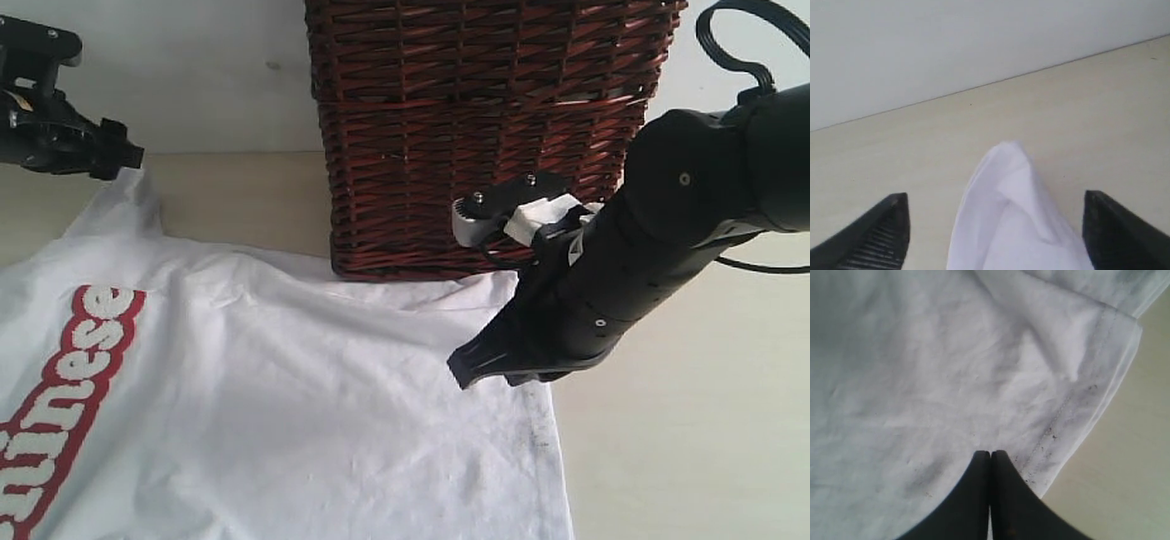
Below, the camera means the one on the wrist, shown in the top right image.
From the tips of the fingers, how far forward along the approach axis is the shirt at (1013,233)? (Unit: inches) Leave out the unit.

3.7

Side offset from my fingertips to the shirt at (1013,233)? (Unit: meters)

0.014 to the right

